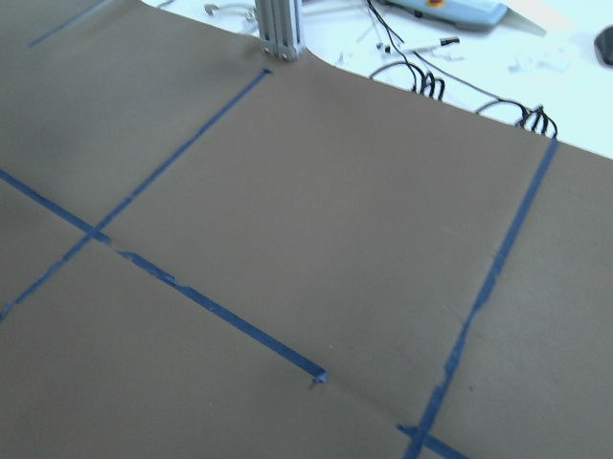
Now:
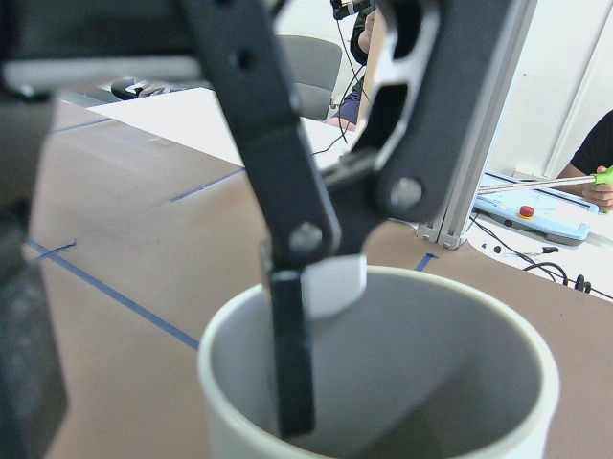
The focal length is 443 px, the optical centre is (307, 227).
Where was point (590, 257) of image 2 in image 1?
[497, 45]
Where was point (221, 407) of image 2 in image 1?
out of view
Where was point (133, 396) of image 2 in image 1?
out of view
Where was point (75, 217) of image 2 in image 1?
out of view
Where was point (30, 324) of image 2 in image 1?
out of view
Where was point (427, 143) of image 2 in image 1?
out of view
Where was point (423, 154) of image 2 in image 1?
out of view
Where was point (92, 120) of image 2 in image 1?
out of view
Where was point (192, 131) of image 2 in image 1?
out of view
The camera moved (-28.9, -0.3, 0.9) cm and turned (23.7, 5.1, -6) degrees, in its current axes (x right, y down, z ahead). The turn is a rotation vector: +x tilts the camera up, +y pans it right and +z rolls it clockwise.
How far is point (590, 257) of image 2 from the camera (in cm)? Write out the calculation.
In image 1: (497, 45)
Lens distortion: small
Corrected for the turn = (497, 45) rotated by (-23.7, -5.1, 6) degrees = (448, 256)
Shift in x = 448 - 590 = -142 px
Pixels from centre = 448 - 307 = 141 px
Depth = (focal length * move right - pixels from centre * move ahead) / shift = (443 * (-28.9) - 141 * 0.9) / (-142) = (-12802.7 - 126.9) / (-142) = -12929.6 / (-142) = 91.1 cm
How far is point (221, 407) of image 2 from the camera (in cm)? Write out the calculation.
In image 1: out of view, so can't triangulate
Depth: about 9.1 cm
